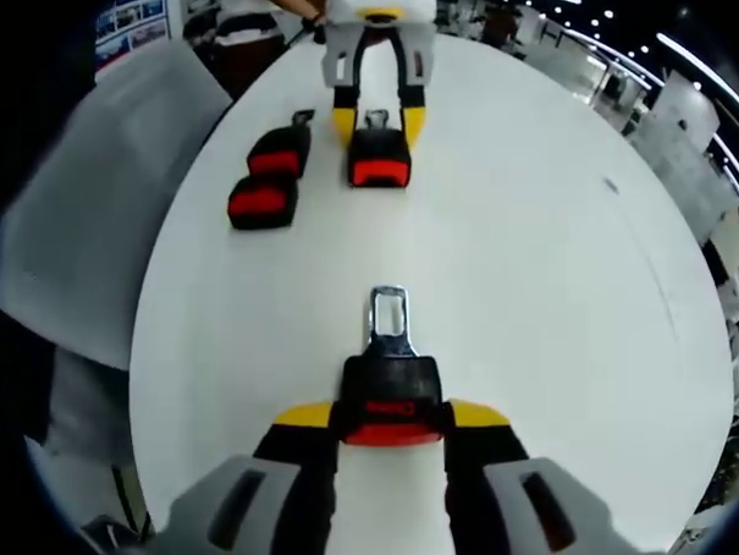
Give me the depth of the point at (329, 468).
0.063 m
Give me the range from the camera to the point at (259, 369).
0.139 m
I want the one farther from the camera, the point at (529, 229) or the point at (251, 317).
The point at (529, 229)
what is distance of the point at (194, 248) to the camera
0.181 m
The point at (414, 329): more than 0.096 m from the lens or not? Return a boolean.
True
